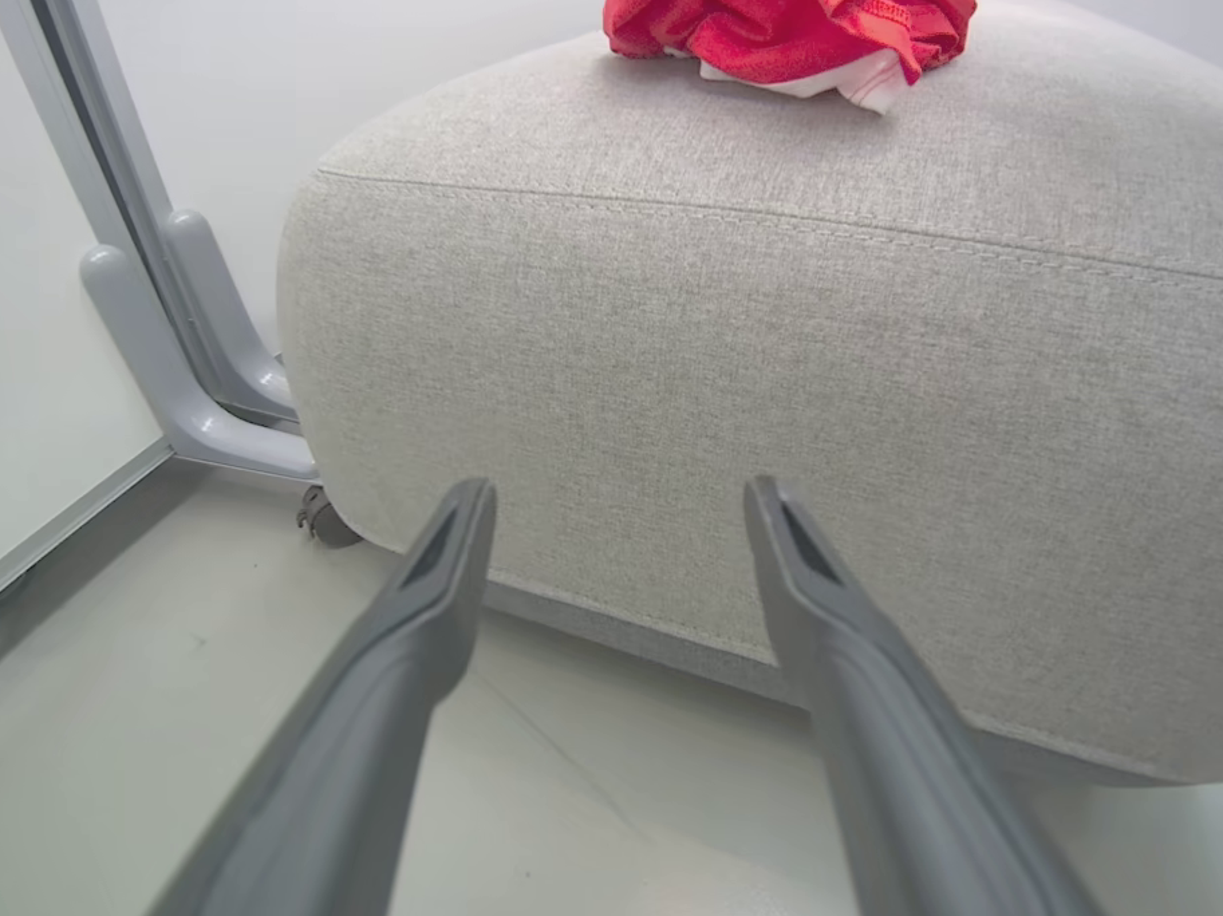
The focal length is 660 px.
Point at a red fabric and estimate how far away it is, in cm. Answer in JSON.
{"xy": [773, 35], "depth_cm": 26.1}
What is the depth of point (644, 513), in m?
0.30
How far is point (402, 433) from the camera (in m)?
0.34
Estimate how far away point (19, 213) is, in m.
0.42
